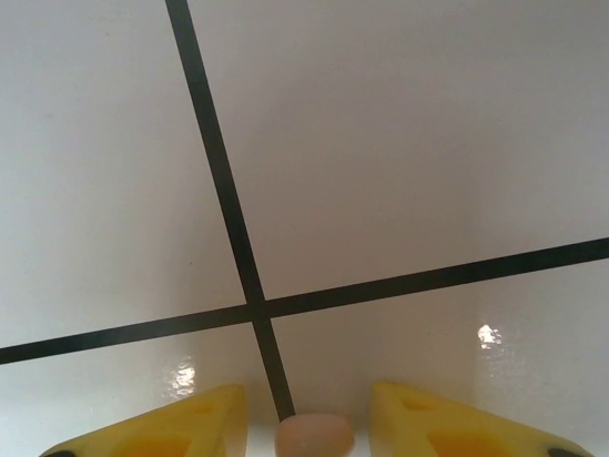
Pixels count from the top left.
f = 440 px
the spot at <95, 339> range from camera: 10 cm.
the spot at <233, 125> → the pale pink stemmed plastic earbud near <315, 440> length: 6 cm.
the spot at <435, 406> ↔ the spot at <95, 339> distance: 7 cm.
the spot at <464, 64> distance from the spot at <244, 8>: 4 cm.
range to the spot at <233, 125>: 8 cm.
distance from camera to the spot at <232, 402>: 8 cm.
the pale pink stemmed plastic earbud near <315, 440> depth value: 9 cm.
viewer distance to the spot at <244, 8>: 8 cm.
